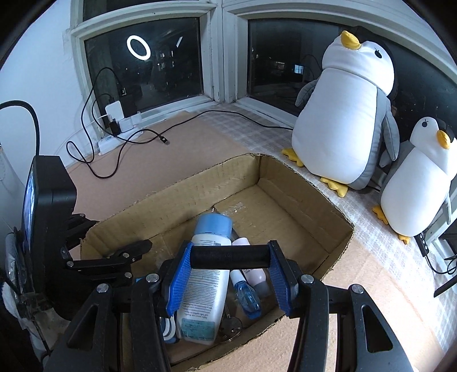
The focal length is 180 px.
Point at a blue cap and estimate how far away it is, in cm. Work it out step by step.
Location: (216, 224)
Endpoints: (197, 223), (231, 226)
Size in the image = sqrt((231 - 197)^2 + (226 - 223)^2) = 34 px
Real size ≈ 4.0 cm
Distance from the camera = focal length * real size / size in the image = 180 * 4.0 / 34 = 21.2 cm
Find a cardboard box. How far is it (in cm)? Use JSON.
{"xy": [268, 202], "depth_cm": 25.0}
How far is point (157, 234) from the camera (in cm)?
21.7
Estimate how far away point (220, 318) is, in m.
0.137
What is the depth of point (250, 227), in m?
0.222
